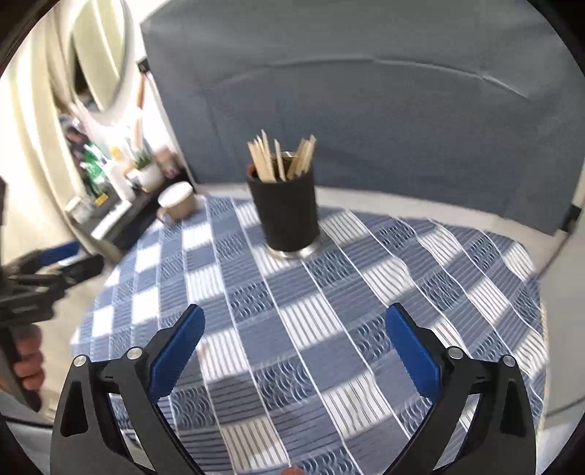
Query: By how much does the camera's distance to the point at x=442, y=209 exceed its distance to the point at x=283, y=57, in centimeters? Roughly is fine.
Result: 10 cm
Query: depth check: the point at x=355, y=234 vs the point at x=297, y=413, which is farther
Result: the point at x=355, y=234
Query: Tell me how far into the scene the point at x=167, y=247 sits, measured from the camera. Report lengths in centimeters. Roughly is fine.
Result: 49 cm
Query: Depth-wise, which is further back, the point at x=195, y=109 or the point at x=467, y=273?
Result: the point at x=195, y=109
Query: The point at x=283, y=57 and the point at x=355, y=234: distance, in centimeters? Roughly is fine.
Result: 39 cm
